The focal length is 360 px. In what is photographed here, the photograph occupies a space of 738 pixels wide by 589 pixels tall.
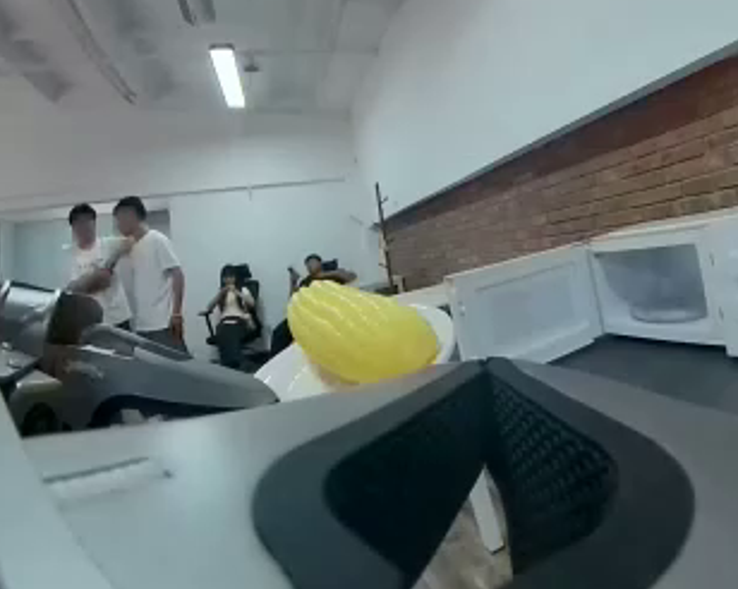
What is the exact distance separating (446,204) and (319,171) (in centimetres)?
247.0

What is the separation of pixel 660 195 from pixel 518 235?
0.91 metres

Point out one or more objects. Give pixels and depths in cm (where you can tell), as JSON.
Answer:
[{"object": "corn", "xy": [355, 329], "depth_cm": 22.8}, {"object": "microwave", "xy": [700, 281]}]

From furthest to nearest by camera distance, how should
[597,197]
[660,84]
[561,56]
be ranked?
[597,197]
[561,56]
[660,84]

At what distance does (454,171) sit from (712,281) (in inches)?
70.66

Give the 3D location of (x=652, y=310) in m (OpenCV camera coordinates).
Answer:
(0.598, 0.071, 0.642)

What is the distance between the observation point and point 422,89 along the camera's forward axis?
226.8 centimetres

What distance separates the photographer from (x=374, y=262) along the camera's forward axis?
4.53 m

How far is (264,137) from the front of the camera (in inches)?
176.24

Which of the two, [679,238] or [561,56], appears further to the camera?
[561,56]

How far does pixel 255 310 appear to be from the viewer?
4.28 meters

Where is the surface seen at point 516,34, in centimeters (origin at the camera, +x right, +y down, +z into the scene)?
(57.6, -110.5, 118.9)

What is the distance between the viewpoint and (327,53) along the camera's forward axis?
3.19 m

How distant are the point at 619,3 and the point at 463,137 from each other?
1214 mm

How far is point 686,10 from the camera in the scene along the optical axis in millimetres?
489

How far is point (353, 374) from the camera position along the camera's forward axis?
8.97 inches

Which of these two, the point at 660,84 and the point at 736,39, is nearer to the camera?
the point at 736,39

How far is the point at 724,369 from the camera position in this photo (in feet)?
1.34
